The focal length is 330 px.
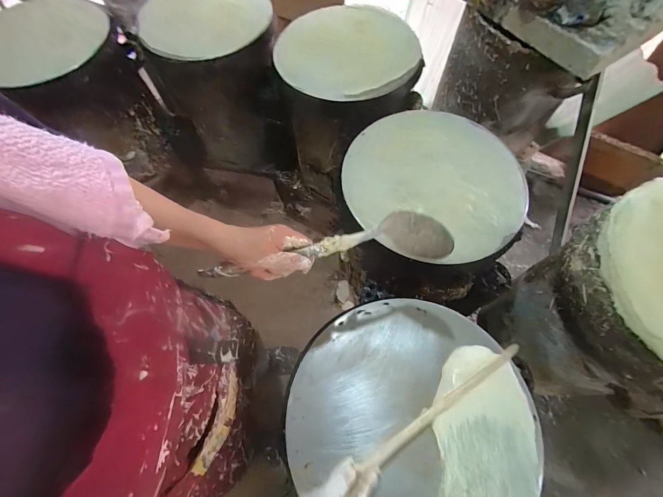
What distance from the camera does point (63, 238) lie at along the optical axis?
0.21 meters

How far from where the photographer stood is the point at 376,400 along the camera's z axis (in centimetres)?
52.5

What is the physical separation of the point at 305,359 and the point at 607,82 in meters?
1.19

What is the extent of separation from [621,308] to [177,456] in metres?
0.70

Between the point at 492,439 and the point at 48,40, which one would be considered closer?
the point at 492,439

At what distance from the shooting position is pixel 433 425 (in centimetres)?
50.3

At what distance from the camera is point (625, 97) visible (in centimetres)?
98.8

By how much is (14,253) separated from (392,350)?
49.9cm

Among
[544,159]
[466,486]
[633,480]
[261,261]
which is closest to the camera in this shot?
[261,261]

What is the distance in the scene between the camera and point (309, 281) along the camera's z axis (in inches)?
53.67

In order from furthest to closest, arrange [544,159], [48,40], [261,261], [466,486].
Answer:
[544,159] > [48,40] > [466,486] > [261,261]

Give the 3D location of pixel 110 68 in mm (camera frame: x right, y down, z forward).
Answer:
(-732, -596, 1074)

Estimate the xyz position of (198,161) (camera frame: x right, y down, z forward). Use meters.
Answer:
(-0.535, -0.352, 1.310)

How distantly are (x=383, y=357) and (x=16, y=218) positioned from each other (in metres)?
0.50

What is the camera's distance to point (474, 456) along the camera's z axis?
492 millimetres

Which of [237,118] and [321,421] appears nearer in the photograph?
[321,421]

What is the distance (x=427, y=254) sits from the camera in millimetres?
446

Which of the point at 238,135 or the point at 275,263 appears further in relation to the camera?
the point at 238,135

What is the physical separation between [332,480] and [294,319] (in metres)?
0.92

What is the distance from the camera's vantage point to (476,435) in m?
0.50

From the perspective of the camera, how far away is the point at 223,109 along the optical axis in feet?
3.65

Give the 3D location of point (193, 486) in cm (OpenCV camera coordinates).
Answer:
(-20.3, 35.1, 47.9)

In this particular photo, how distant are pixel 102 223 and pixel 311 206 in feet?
3.74
